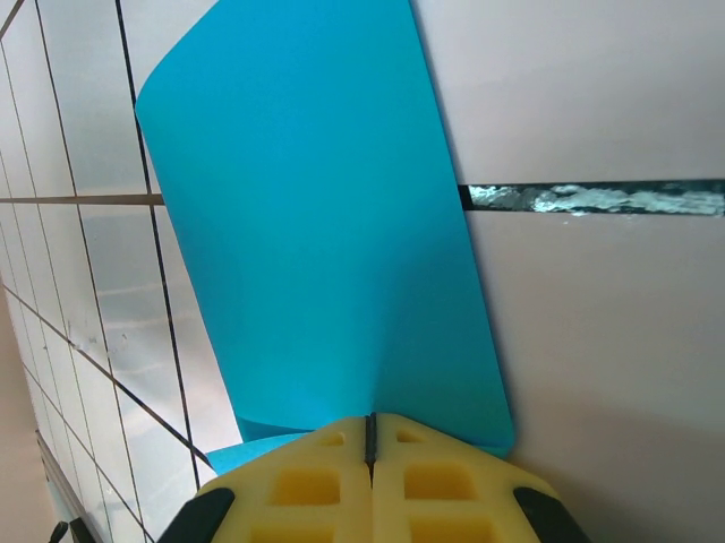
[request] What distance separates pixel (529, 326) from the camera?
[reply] about 67 millimeters
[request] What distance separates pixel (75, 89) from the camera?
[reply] about 193 millimeters
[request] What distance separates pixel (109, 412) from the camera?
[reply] about 276 millimeters
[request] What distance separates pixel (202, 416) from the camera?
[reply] about 167 millimeters
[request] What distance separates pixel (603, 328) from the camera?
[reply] about 60 millimeters
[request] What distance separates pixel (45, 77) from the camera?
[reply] about 222 millimeters
